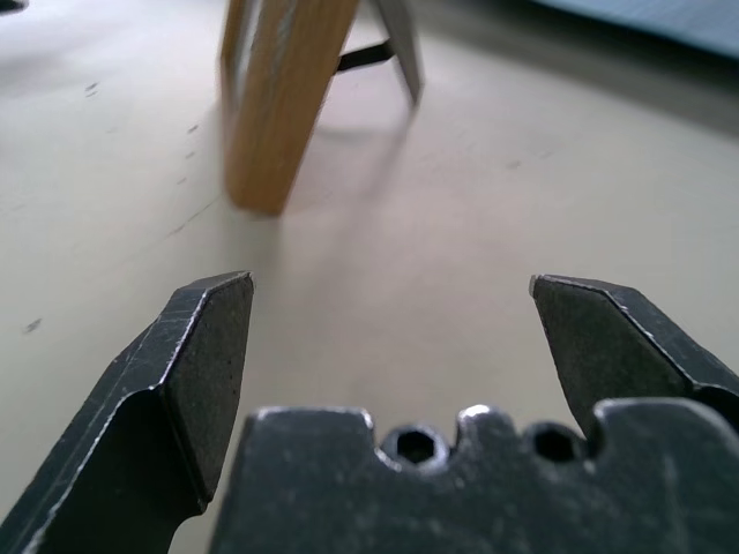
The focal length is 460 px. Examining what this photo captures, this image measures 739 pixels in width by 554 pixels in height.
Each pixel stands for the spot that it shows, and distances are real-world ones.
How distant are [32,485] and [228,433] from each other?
31 mm

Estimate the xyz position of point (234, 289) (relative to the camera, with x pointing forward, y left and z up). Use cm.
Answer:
(9.2, 2.6, -0.3)

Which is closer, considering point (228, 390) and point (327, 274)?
point (228, 390)

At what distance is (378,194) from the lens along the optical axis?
216mm

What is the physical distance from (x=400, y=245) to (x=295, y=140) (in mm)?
60

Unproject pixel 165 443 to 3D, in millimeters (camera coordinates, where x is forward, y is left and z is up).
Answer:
(62, 27, -23)

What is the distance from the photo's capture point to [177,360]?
0.063 meters

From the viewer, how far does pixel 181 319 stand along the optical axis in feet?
0.232

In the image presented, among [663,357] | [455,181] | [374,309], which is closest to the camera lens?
[663,357]

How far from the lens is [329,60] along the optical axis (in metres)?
0.155

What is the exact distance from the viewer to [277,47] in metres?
0.151

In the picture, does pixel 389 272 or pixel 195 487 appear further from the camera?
pixel 389 272

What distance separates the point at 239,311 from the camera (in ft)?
0.308

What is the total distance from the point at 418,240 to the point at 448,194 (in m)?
0.036

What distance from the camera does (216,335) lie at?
0.253ft

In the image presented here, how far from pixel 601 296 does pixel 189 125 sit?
0.820 feet

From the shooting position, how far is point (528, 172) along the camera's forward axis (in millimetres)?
226
